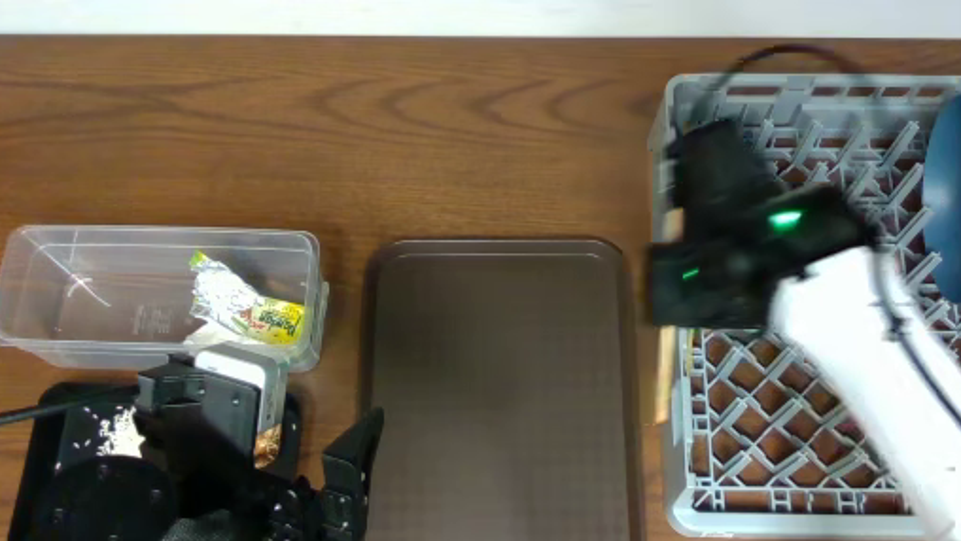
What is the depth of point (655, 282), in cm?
69.8
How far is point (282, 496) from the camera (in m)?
0.47
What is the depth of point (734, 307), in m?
0.66
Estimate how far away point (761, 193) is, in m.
0.58
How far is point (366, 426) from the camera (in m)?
0.52
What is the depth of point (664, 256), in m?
0.70
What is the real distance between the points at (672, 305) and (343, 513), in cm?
33.2
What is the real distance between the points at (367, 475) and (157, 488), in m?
0.17
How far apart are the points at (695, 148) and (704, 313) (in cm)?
14.2
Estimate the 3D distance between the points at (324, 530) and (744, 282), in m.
0.30
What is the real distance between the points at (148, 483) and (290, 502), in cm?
10.2
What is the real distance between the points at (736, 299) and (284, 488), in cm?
34.6
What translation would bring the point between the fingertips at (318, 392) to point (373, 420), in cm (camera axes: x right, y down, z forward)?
4.1, 1.5, -3.7
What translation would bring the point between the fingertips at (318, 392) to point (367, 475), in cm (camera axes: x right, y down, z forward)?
3.7, 4.9, -3.4
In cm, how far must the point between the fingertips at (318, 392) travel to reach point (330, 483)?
8.9
